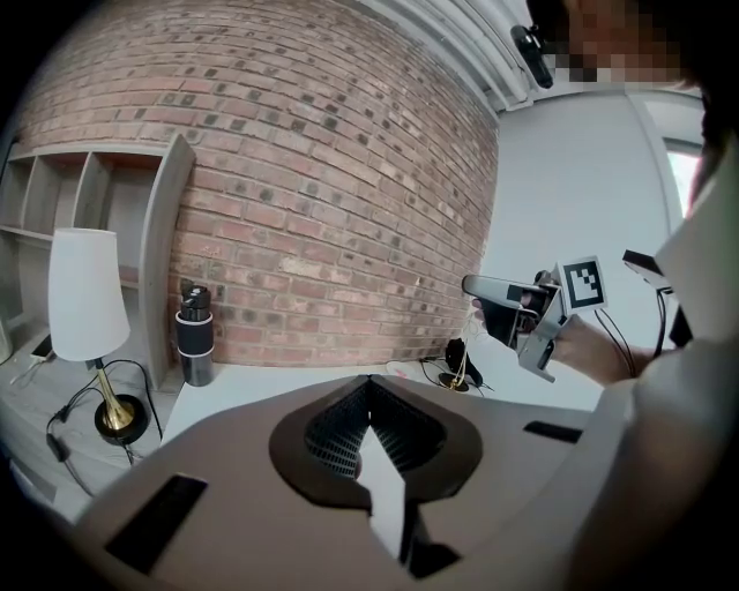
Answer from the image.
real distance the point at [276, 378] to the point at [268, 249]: 389 mm
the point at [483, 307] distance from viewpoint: 250 mm
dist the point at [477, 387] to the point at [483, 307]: 714 mm
